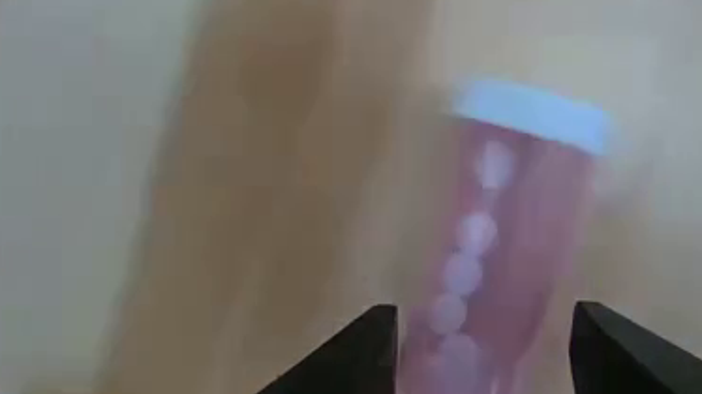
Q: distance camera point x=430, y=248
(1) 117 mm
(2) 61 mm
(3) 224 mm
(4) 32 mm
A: (1) 117 mm
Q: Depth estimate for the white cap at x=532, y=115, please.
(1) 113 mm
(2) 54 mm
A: (1) 113 mm
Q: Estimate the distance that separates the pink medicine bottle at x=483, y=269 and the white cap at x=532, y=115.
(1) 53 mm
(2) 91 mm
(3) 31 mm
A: (3) 31 mm
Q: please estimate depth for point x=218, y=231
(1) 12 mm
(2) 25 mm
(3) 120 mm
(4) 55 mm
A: (3) 120 mm
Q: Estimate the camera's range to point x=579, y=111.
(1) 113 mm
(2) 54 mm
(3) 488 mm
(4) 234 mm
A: (1) 113 mm
